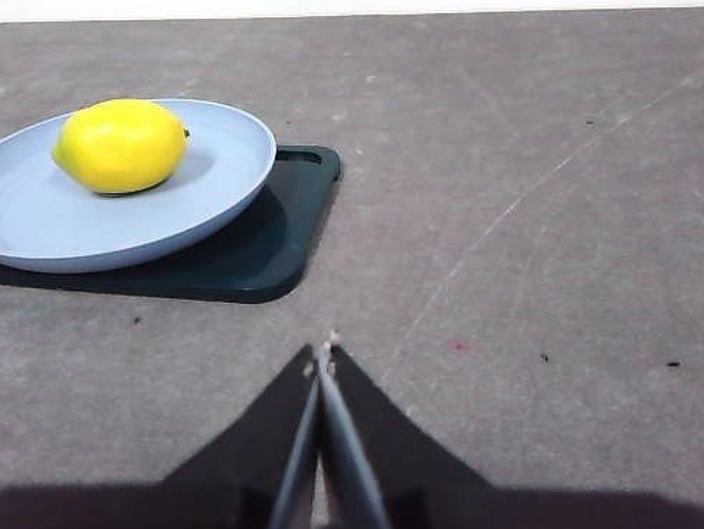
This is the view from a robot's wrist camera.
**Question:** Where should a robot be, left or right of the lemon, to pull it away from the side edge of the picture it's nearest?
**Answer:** right

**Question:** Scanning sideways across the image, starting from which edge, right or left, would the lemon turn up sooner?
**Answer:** left

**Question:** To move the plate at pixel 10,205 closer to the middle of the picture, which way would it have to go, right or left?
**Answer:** right

